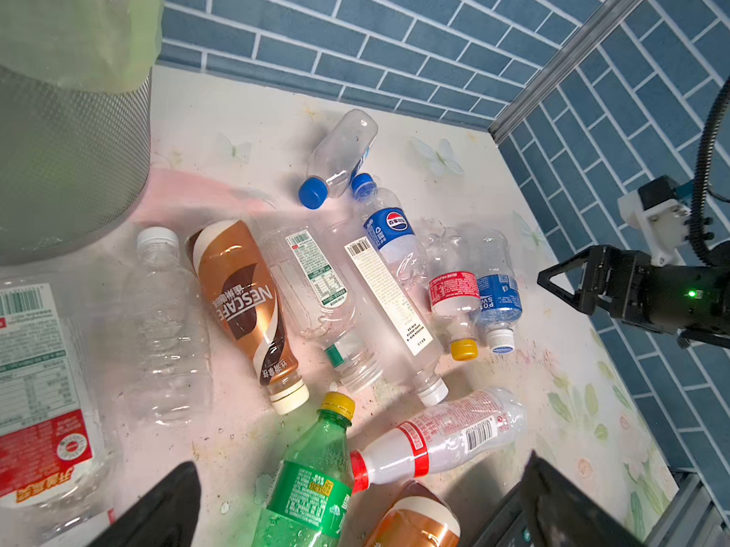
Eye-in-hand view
**If someone looks at a mirrored copy of this photo, which side, left or right, should they search for the brown bottle at (239, 288)?**
right

**Would 'it's to the right of the brown bottle at (239, 288)' be a correct hint for locating the blue label at (386, 225) in this photo?**
yes

**First claim: the green bottle at (311, 491) is nearer the camera than the blue label at (386, 225). Second claim: the blue label at (386, 225) is nearer the camera than the green bottle at (311, 491). Which is true, the first claim or the second claim?**
the first claim

**If an editor dragged the two together until they overlapped, respecting occlusion by depth, which of the blue label at (386, 225) or the green bottle at (311, 491) would stay fully visible?**
the green bottle

